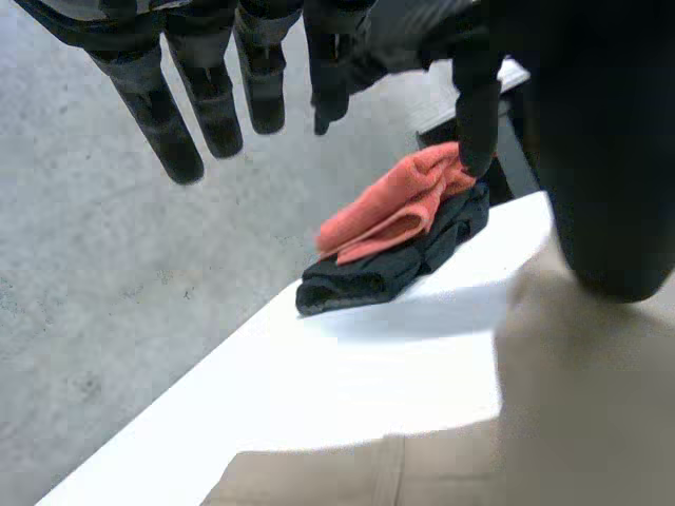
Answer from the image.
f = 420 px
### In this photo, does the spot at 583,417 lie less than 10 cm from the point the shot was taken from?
no

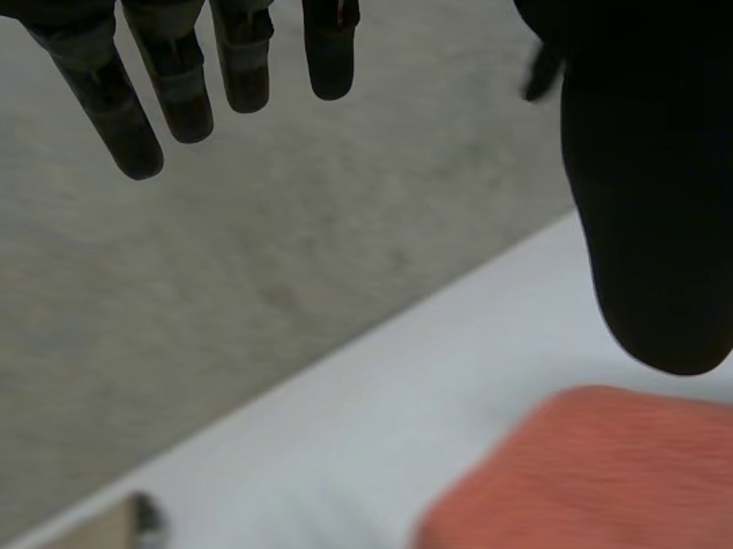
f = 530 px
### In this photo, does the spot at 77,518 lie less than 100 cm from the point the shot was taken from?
yes

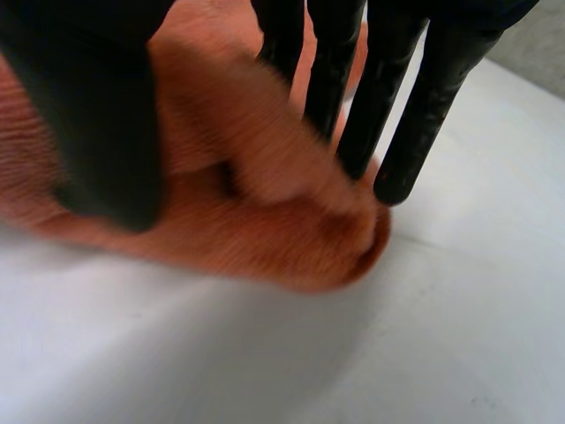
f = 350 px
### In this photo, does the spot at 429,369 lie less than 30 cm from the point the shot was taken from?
yes

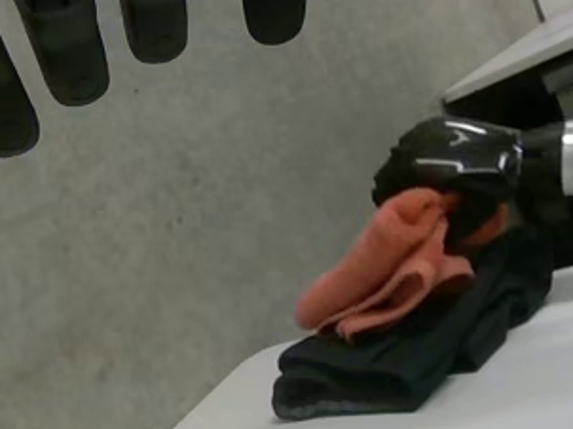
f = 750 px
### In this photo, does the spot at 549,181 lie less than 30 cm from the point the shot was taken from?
no

